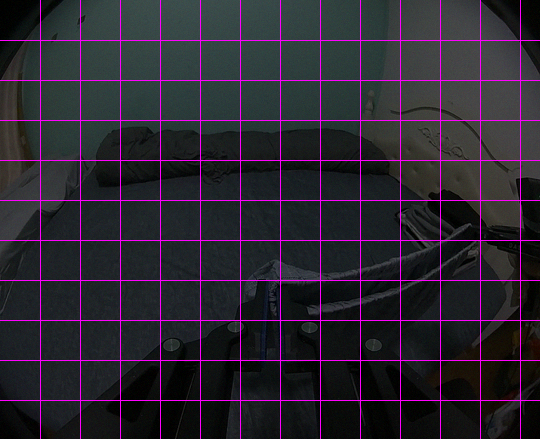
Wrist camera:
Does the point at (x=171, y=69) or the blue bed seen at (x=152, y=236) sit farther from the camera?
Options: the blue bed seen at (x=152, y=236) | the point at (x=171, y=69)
the point at (x=171, y=69)
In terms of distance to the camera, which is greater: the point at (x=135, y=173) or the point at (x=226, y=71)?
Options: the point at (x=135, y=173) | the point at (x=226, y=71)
the point at (x=226, y=71)
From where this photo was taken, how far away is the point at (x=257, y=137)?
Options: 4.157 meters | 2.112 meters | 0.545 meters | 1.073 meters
1.073 meters
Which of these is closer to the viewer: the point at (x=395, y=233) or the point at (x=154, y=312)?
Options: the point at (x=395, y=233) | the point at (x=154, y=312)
the point at (x=154, y=312)
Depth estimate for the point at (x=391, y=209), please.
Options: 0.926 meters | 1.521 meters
0.926 meters
